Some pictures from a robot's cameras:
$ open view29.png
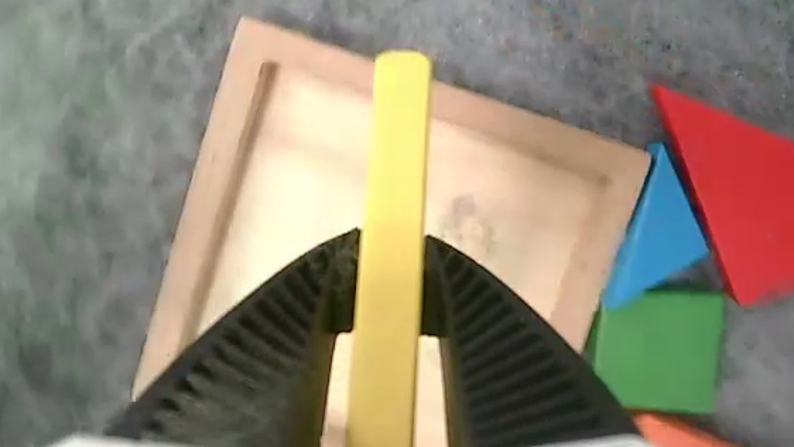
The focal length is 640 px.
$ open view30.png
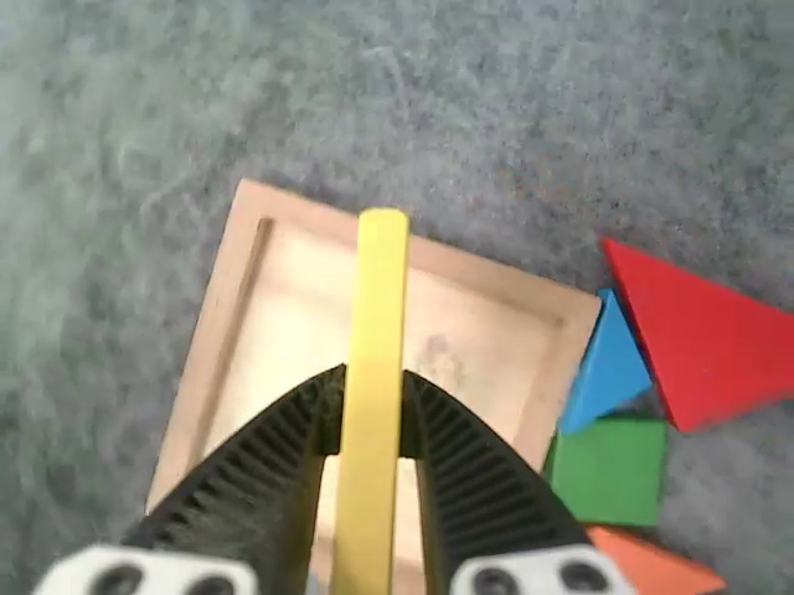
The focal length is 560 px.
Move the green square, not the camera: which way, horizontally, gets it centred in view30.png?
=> left
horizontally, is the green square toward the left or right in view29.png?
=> right
